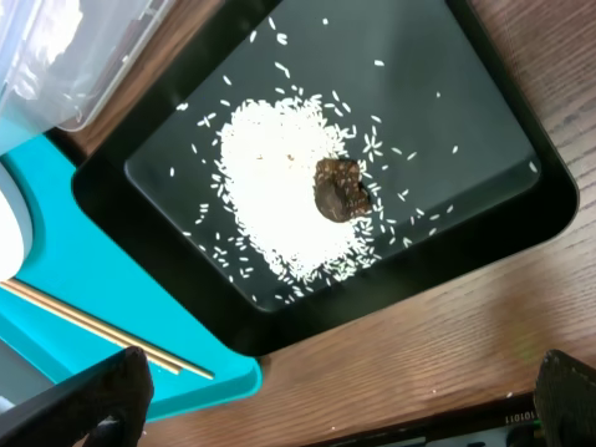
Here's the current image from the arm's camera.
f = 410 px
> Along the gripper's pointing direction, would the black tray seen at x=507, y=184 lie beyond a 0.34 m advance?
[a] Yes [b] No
[b] No
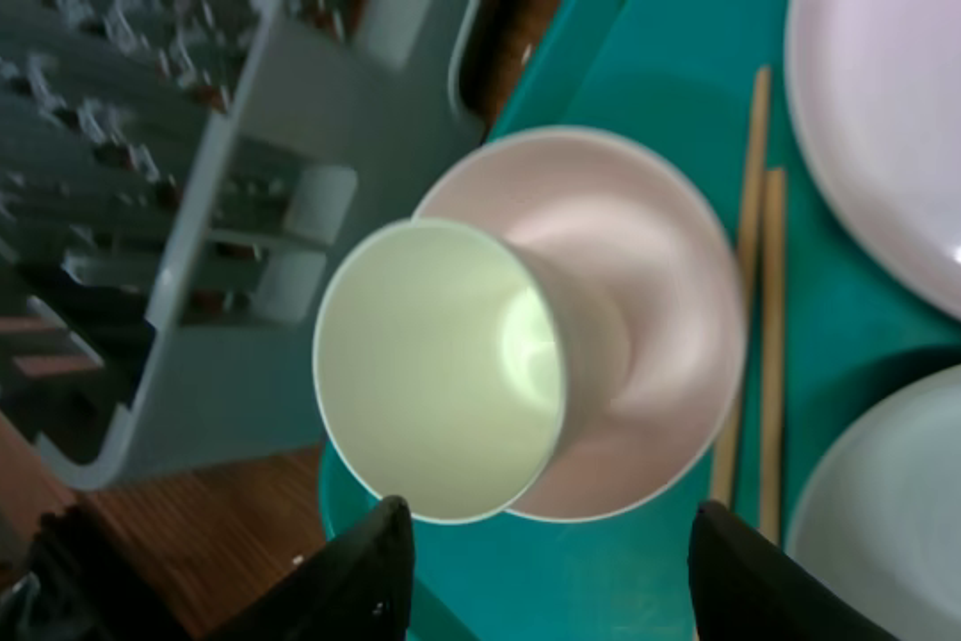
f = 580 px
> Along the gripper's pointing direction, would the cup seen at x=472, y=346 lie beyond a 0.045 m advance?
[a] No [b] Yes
[b] Yes
